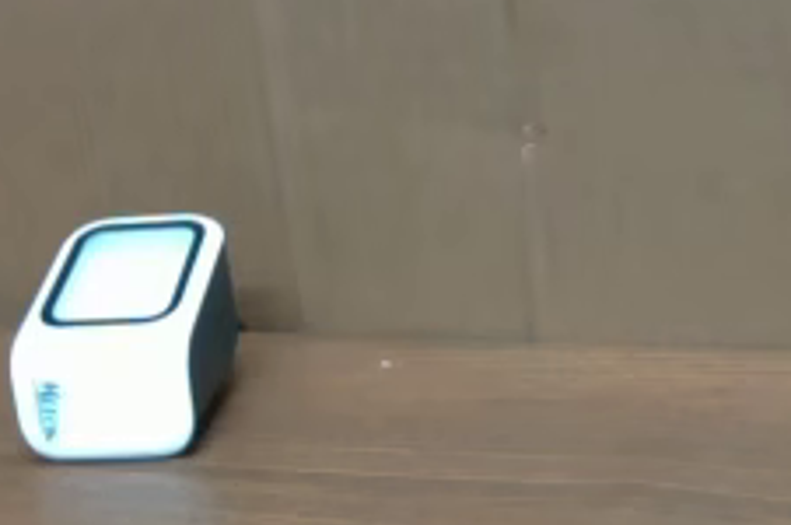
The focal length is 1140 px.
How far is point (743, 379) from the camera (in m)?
0.591
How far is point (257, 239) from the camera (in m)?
0.687
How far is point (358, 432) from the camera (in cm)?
57.2
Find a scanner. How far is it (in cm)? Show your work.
Pixel: (131, 337)
Edges: (15, 337), (236, 337)
Apparent size = 236 − 15 = 221 px
Real size ≈ 10.7 cm
Depth = focal length × real size / apparent size = 1140 × 10.7 / 221 = 55.2 cm
